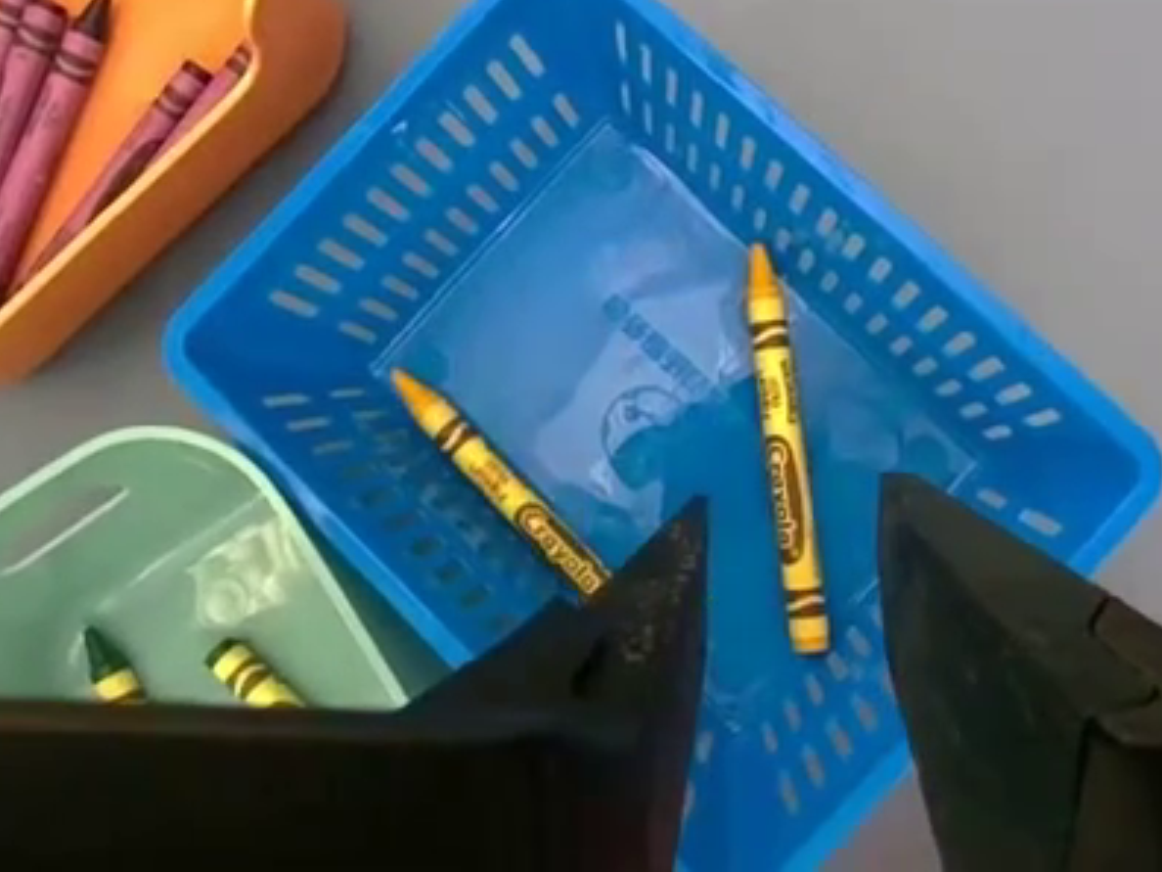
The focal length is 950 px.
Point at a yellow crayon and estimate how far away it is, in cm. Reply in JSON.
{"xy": [784, 459], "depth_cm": 21.3}
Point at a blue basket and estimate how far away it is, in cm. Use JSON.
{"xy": [500, 251], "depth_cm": 22.9}
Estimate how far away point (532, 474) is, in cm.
22.4
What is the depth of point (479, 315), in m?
0.228
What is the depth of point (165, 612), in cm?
22.5
